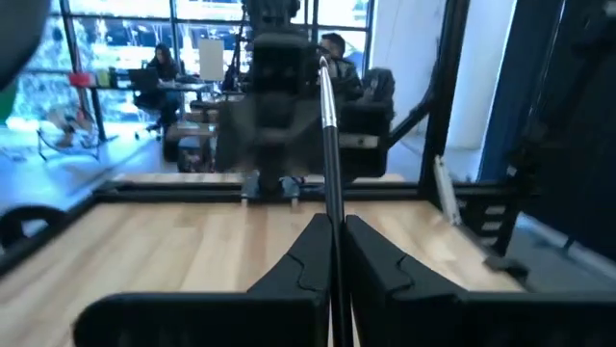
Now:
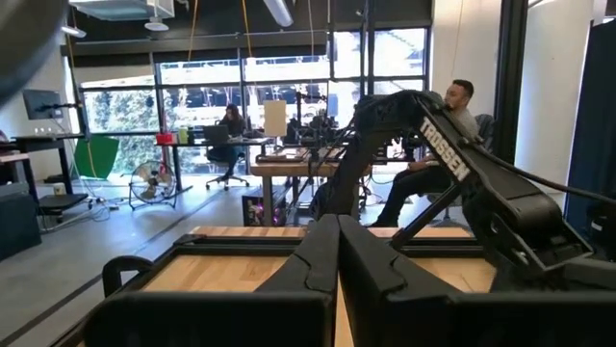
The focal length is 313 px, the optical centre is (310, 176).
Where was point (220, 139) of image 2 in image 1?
[149, 83]
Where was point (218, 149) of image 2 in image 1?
[148, 96]
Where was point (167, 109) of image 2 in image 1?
[82, 45]
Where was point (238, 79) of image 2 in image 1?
[168, 15]
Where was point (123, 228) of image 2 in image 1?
[34, 181]
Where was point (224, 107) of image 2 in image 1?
[153, 48]
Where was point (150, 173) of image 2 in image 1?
[64, 119]
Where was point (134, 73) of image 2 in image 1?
out of view
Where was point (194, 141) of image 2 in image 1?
[118, 83]
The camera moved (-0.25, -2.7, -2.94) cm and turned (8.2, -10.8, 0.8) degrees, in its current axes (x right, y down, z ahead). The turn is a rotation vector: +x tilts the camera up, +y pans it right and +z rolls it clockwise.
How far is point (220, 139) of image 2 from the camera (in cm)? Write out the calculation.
Match in image 1: (149, 83)
Lens distortion: small
Corrected for the turn = (149, 83) rotated by (-8.2, 10.8, -0.8) degrees = (220, 137)
Shift in y = 137 - 139 = -2 px, too small to triangulate
Depth ≈ 372.7 cm
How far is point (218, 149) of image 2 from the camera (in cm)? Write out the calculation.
Match in image 1: (148, 96)
Lens distortion: small
Corrected for the turn = (148, 96) rotated by (-8.2, 10.8, -0.8) degrees = (219, 148)
Shift in x = 219 - 218 = 1 px, too small to triangulate
Depth ≈ 404.2 cm
